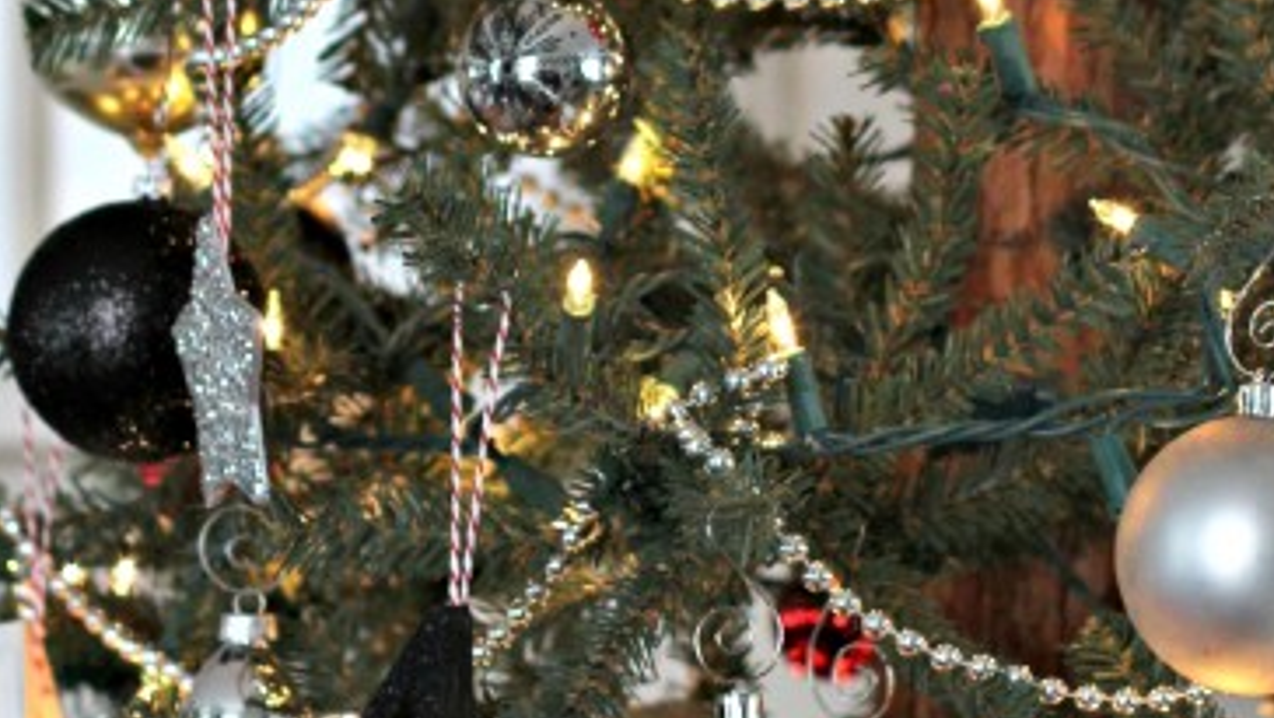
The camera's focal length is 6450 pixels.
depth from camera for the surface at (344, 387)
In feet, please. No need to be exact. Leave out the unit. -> 6
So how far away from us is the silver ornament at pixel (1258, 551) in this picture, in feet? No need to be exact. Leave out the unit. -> 5
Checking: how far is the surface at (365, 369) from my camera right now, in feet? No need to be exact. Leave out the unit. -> 6
